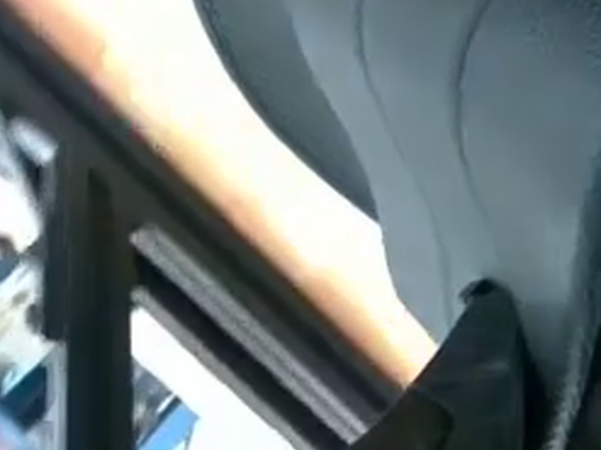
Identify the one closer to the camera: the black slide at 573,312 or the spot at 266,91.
The black slide at 573,312
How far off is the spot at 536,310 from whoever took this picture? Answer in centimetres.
9.1 cm
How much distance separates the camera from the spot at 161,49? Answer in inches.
9.2 in
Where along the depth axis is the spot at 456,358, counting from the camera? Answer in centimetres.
7.9 cm
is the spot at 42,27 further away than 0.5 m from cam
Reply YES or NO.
NO
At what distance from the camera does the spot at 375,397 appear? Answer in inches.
11.5 in
